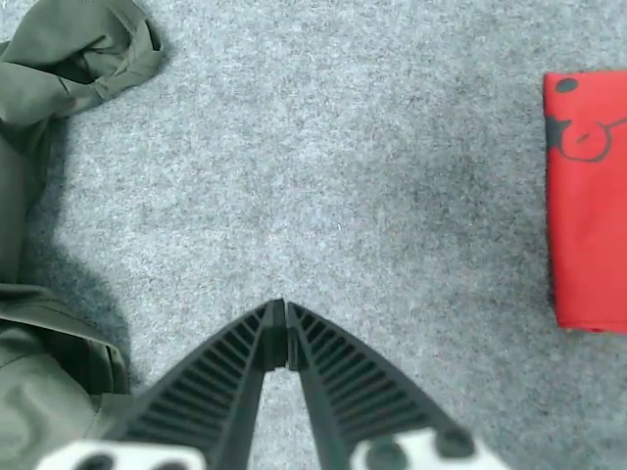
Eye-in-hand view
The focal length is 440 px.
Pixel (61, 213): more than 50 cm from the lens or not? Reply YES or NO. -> NO
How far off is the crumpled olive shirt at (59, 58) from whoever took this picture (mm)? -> roughly 226 mm
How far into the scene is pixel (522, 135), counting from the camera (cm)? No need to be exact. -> roughly 23 cm
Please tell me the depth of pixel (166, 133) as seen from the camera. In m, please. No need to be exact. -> roughly 0.24 m
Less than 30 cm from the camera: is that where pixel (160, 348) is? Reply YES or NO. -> YES
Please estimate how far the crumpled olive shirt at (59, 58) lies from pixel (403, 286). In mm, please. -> roughly 212 mm
